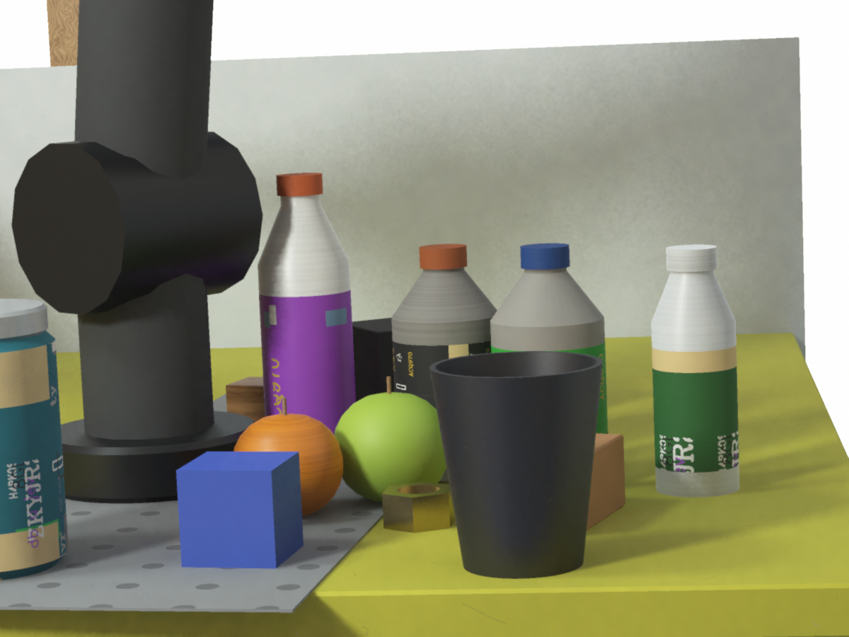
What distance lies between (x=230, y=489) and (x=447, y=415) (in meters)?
0.128

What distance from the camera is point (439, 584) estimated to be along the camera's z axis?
3.869 ft

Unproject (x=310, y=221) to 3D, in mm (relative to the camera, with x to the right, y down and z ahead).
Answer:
(-74, -62, 1481)

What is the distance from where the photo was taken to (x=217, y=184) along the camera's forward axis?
1.433 m

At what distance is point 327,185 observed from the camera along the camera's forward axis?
2.049m

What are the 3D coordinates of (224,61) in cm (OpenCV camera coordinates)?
(-17.8, -22.8, 204.3)

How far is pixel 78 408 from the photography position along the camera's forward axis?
1780mm

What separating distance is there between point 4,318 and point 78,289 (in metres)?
0.201

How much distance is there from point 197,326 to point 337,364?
10.1 centimetres

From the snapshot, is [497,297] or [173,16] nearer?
[173,16]

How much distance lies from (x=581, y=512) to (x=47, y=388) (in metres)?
0.292

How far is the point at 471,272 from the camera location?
6.717 ft

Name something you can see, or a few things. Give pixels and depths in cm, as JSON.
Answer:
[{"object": "cup", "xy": [519, 457], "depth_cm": 116.8}, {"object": "bottle", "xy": [695, 379], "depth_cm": 135.4}]

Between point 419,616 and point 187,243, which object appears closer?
point 419,616

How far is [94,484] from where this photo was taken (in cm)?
140.6

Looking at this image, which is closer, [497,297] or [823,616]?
[823,616]

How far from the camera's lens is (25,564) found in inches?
48.09

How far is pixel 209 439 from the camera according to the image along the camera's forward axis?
4.652 ft
